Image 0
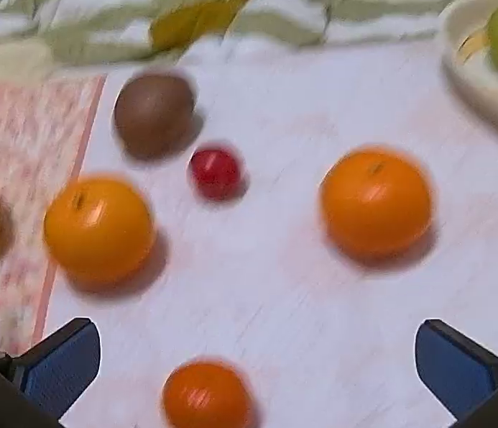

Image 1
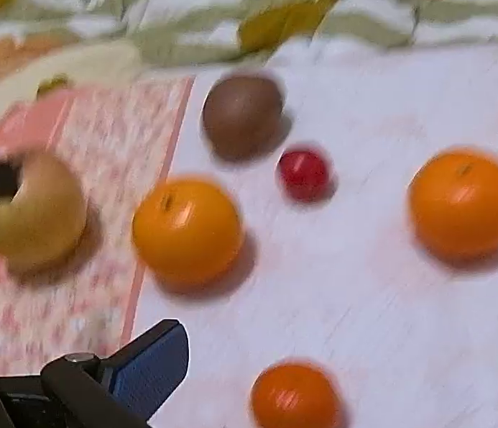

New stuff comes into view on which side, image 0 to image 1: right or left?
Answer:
left
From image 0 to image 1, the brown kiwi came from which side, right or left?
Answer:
left
